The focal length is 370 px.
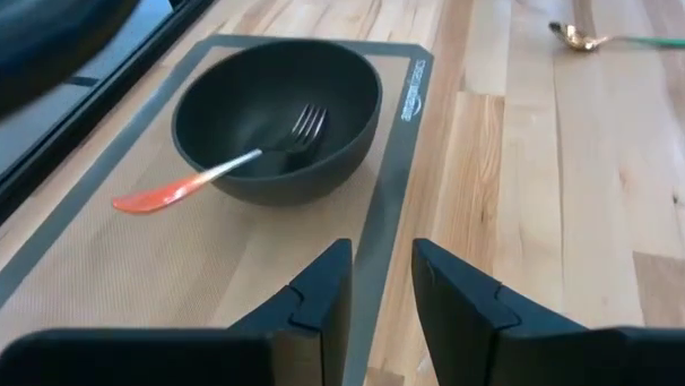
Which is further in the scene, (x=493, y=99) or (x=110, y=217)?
(x=493, y=99)

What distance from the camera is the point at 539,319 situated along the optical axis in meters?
0.060

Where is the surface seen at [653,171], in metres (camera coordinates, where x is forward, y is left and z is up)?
(0.272, -0.239, 0.017)

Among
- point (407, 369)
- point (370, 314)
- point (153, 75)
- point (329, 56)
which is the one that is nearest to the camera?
point (407, 369)

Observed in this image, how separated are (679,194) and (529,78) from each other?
0.521 ft

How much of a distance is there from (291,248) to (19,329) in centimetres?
19.8

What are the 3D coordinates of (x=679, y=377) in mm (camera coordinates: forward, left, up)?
(36, -34, -18)

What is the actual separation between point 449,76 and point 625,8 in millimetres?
230

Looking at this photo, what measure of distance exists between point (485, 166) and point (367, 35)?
229 mm

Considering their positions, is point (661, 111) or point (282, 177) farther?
point (661, 111)

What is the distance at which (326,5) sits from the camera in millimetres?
484

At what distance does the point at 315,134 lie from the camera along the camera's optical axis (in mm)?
312

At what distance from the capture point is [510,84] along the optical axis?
0.350m

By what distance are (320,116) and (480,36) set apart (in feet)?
0.724

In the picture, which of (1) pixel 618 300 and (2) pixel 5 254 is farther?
(2) pixel 5 254

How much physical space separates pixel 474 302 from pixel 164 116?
397mm

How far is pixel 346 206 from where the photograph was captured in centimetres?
29.0

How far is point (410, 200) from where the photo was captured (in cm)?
28.5

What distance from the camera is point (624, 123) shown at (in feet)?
0.997

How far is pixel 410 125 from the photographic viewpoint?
334 mm

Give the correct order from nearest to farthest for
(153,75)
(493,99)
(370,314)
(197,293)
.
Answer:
(370,314) → (197,293) → (493,99) → (153,75)

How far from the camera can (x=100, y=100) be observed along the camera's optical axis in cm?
39.6

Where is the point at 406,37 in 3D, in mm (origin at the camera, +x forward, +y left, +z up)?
(417, -73, 178)
